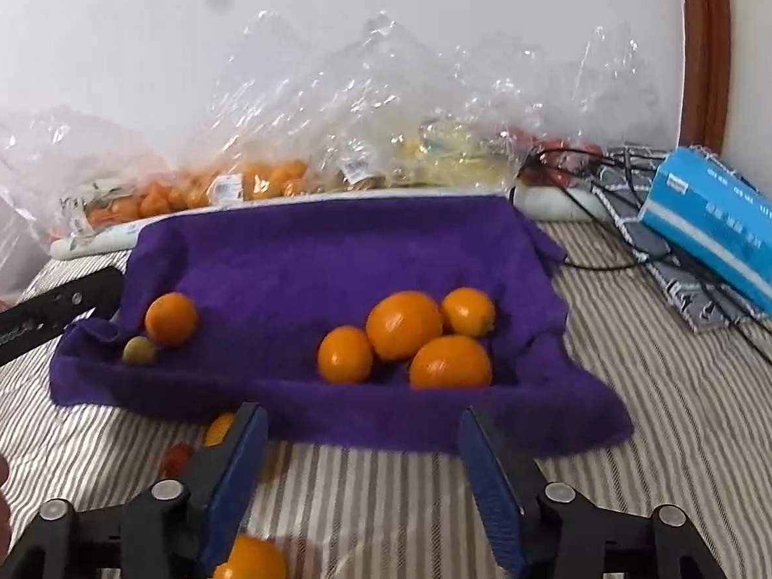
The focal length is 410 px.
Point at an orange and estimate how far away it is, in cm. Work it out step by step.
Pixel: (404, 322)
Edges: (372, 346), (434, 302)
Apparent span = sqrt((434 - 372)**2 + (346 - 302)**2) = 76 px
Real span ~ 4.2 cm
Depth = focal length * real span / apparent span = 410 * 4.2 / 76 = 22.7 cm
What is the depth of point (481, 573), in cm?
14.6
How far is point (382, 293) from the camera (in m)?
0.295
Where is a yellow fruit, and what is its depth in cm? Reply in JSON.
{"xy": [250, 578], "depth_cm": 13.5}
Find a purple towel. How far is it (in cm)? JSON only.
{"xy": [272, 278], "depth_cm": 32.8}
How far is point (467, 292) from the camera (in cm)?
23.7
